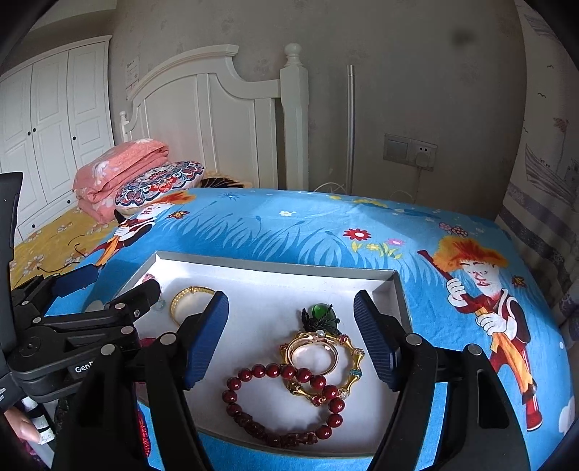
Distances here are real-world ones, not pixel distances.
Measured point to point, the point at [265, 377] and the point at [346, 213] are 29.5 centimeters apart.
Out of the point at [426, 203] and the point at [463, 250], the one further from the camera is the point at [426, 203].
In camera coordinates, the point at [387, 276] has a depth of 21.2 centimeters.
